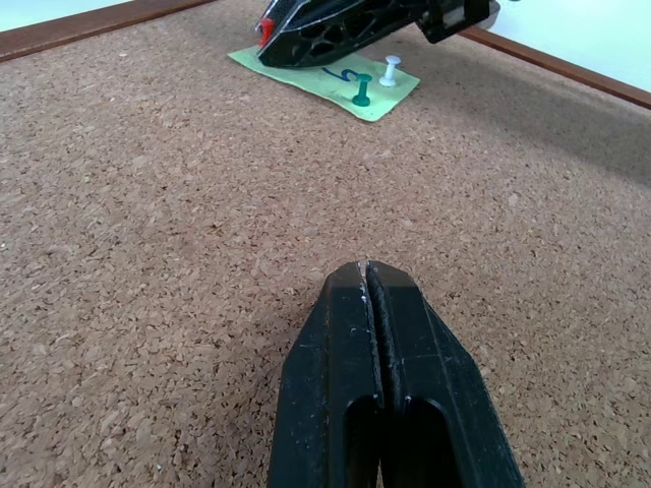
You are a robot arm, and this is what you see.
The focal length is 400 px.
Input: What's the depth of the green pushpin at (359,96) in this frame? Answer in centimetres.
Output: roughly 17.5 centimetres
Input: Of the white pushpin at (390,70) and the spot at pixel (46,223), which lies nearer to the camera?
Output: the spot at pixel (46,223)
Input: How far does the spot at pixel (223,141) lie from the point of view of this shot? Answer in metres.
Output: roughly 0.144 metres
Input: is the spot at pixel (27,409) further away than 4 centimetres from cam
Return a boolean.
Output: true
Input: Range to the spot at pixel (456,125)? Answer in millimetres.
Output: roughly 177 millimetres
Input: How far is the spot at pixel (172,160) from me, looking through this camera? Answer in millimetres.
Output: roughly 133 millimetres
